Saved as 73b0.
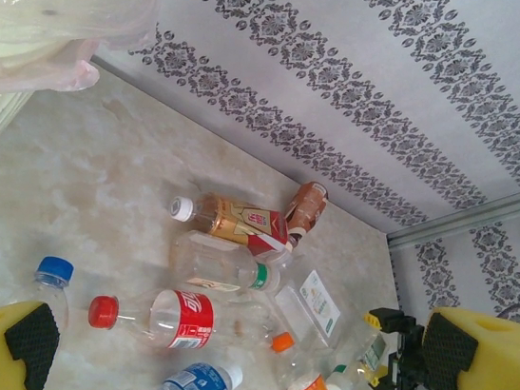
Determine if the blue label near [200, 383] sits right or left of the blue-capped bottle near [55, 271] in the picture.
right
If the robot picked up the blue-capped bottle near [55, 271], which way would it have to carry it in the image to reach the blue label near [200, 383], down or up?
down
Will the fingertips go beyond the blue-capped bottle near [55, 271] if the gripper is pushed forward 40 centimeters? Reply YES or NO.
YES
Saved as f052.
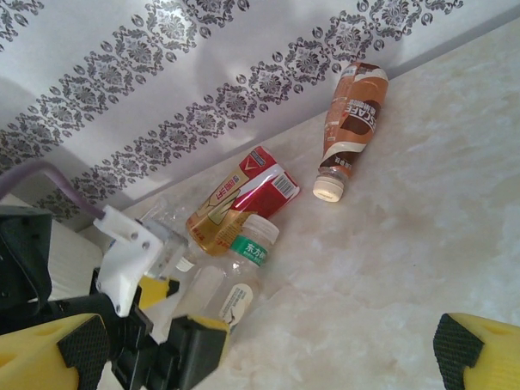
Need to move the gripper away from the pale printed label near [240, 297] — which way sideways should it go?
right
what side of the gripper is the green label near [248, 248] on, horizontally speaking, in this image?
left
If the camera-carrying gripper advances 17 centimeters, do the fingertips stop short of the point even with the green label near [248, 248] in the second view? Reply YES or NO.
YES
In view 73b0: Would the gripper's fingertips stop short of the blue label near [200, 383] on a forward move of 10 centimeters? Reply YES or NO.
YES
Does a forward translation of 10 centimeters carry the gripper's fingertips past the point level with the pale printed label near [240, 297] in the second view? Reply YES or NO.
NO
